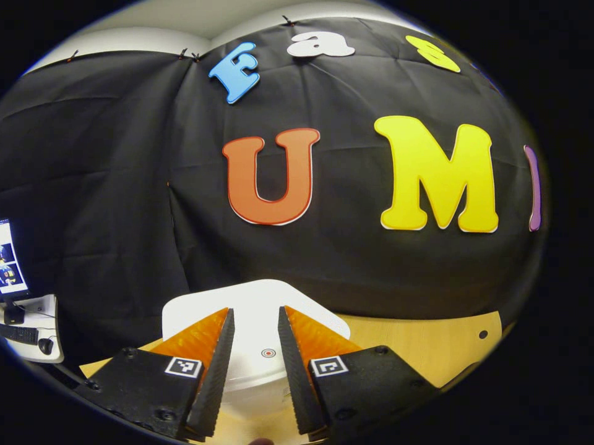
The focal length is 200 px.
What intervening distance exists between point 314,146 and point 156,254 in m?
0.728

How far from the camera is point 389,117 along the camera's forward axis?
0.371 meters

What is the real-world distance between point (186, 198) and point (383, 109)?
0.706 m

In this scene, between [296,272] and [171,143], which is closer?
[296,272]

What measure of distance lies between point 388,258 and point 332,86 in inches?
20.42

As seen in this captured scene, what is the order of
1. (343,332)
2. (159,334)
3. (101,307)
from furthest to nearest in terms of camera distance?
(159,334)
(101,307)
(343,332)

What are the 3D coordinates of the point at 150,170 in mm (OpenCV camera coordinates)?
(-546, -233, 576)

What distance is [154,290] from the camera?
0.640m

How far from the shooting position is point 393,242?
16.42 inches

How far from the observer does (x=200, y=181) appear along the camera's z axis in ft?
1.967

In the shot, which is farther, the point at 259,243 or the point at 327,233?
the point at 259,243

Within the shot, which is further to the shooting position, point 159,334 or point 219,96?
point 159,334

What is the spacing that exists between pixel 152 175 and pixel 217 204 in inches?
12.77

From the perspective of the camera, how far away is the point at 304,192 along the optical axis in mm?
483

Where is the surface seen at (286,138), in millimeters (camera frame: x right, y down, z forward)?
(-19, -250, 478)

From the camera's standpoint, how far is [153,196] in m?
0.607

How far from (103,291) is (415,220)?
108.3 centimetres

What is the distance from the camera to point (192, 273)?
701 millimetres

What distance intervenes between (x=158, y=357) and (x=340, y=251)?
45.2 cm

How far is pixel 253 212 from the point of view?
54.3cm

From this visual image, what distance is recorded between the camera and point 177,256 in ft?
2.323

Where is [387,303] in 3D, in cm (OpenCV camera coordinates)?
(25.3, 23.9, 45.6)

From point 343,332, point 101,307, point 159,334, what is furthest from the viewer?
point 159,334
